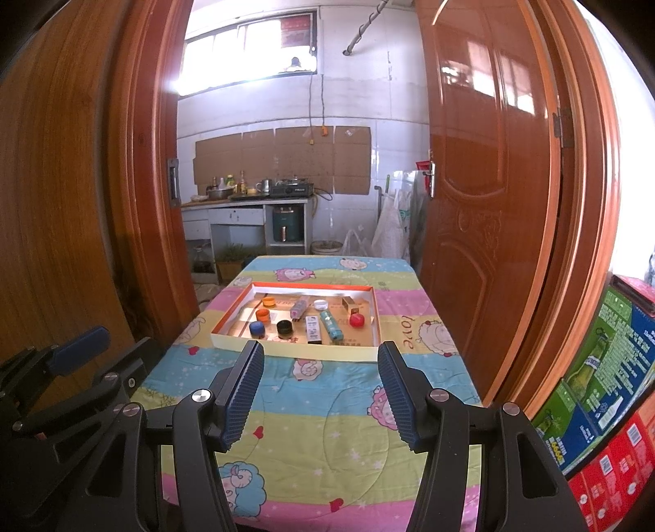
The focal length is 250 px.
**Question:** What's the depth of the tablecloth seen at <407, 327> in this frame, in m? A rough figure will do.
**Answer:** 0.49 m.

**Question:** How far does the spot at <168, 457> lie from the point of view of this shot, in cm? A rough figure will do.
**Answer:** 21 cm.

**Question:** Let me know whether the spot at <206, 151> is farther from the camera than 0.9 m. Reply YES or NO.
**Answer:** YES.

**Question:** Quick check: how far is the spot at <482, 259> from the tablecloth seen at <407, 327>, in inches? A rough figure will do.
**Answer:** 18 in.

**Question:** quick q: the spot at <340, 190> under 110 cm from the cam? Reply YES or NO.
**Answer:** NO.

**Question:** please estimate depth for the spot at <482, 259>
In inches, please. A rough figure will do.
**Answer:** 28 in.

